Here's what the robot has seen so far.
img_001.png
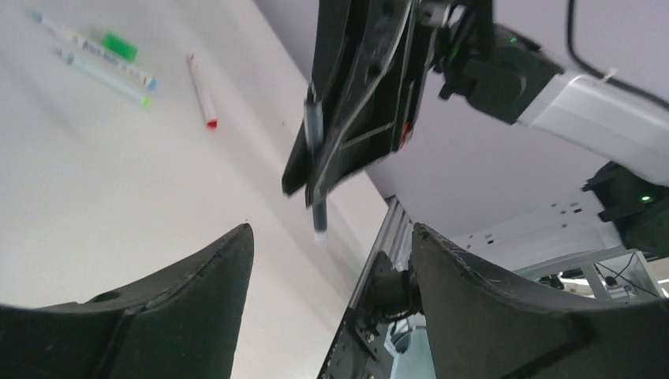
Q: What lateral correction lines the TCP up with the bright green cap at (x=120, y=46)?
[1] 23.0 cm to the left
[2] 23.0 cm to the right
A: 1
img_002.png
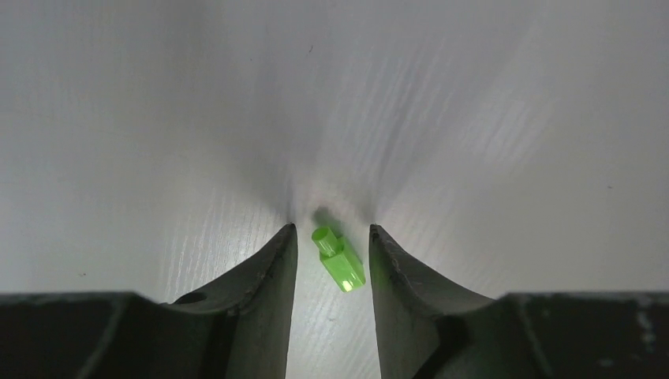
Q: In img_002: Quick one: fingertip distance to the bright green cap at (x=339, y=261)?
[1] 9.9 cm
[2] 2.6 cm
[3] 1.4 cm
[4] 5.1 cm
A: 3
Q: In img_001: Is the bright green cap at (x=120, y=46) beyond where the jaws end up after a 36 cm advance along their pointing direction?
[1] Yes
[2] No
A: 2
